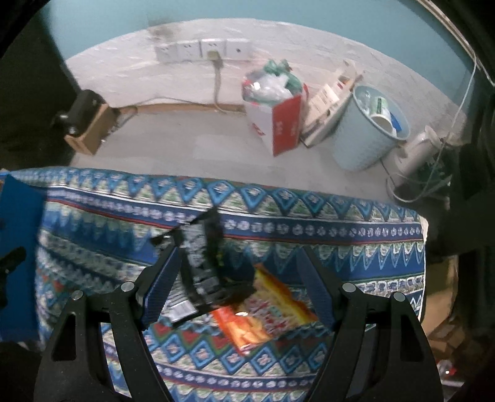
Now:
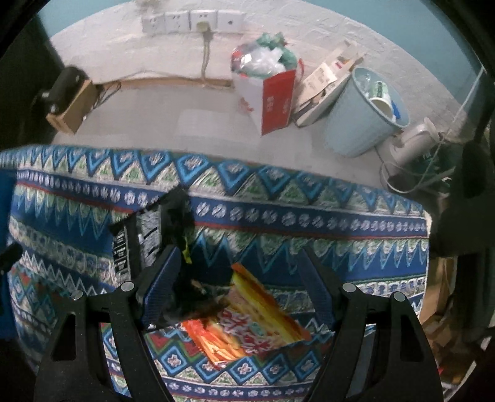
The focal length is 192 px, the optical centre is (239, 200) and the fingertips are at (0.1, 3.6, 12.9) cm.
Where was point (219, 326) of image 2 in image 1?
[246, 311]
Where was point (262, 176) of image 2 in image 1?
[276, 196]
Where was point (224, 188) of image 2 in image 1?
[246, 207]
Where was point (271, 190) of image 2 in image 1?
[283, 207]
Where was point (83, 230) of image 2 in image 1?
[124, 243]
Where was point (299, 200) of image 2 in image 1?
[305, 215]
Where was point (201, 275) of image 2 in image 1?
[231, 274]
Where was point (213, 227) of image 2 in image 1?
[238, 238]
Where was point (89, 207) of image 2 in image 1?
[130, 224]
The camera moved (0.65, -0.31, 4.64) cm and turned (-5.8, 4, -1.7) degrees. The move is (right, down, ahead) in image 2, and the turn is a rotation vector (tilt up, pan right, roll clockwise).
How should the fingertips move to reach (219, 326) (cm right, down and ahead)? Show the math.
Match in image 1: (246, 311)
Lens distortion: too large to triangulate
Depth: about 10.7 cm
Right of the camera: about -1.4 cm
Down from the camera: about 8.5 cm
From the fingertips = (right, down, depth) - fingertips = (-1.4, 8.5, 10.7) - (0.1, 3.6, 12.9) = (-1.5, 4.9, -2.2) cm
Between the fingers? no
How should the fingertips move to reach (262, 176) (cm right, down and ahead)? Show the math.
Match in image 1: (276, 196)
Lens distortion: small
Without the rotation = (276, 196) rotated by (5.8, -4, 1.7) degrees = (263, 177)
Shift in x = 263 - 262 = 1 px, too small to triangulate
Depth: about 16.3 cm
Right of the camera = (x - centre x) * depth / focal length = (262 - 239) * 16.3 / 192 = 2.0 cm
Down from the camera = (y - centre y) * depth / focal length = (176 - 200) * 16.3 / 192 = -2.0 cm
From the fingertips = (right, down, depth) - fingertips = (2.0, -2.0, 16.3) - (0.1, 3.6, 12.9) = (1.9, -5.6, 3.4) cm
Between the fingers? no
